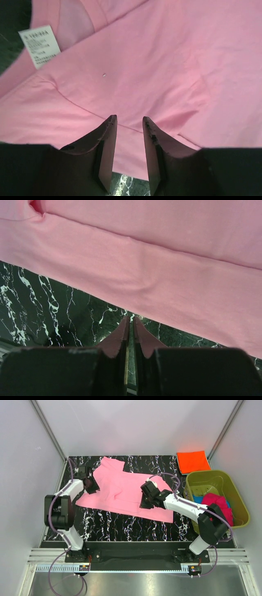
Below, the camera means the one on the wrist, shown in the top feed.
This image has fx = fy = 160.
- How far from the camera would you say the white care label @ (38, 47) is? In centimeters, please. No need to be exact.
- 17 centimetres.
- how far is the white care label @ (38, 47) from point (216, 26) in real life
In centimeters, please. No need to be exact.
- 23 centimetres.
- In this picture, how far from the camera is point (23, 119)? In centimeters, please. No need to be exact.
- 19 centimetres.
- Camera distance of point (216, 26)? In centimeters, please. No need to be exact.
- 22 centimetres.
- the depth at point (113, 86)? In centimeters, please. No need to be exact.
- 21 centimetres.
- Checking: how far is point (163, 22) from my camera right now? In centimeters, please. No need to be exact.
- 20 centimetres.
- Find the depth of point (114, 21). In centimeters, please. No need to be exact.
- 18 centimetres.
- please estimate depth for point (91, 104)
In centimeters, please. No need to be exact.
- 21 centimetres.
